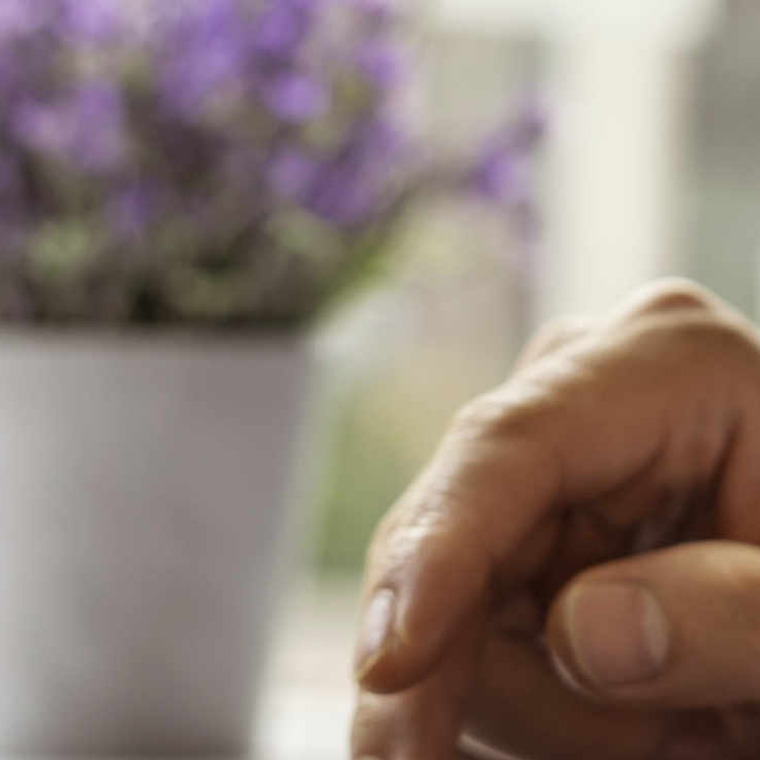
The white flower pot @ column 104, row 531 sits 29.3 inches from the camera.
